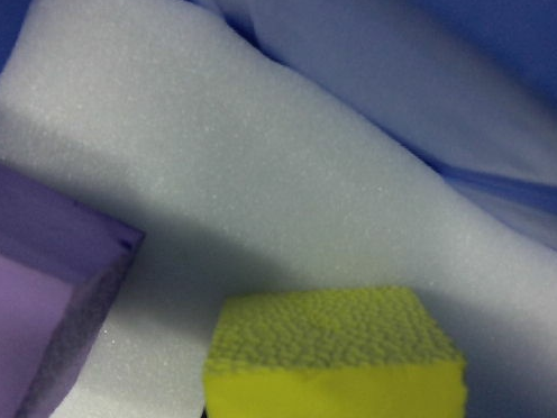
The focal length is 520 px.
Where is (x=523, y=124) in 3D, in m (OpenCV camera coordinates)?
(0.034, -0.012, 0.071)

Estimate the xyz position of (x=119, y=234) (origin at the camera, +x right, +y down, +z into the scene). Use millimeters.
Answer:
(-48, 8, 158)

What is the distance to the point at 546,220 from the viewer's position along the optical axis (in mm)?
119

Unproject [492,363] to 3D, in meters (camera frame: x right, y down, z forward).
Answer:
(0.073, 0.053, 0.175)

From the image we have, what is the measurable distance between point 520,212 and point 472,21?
0.09 m

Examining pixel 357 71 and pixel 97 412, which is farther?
pixel 97 412

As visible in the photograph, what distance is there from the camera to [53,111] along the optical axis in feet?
0.54

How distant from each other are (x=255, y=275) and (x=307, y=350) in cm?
5.3

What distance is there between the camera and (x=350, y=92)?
0.437ft

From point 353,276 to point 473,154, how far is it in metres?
0.07

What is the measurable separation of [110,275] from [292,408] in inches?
2.44

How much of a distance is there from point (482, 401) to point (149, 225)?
12.9 cm

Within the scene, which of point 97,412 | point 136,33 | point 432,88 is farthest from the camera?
point 97,412

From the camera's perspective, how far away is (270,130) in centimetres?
16.4

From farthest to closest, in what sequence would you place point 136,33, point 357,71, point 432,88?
point 136,33 → point 357,71 → point 432,88

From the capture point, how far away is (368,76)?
0.10 m

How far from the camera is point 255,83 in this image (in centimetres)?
16.1

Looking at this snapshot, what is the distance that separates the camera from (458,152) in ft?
0.37

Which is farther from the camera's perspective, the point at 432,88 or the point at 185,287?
the point at 185,287

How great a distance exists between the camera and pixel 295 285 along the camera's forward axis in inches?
6.85

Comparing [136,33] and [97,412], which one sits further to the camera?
[97,412]

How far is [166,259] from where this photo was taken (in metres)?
0.17

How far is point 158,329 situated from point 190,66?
8.8 centimetres
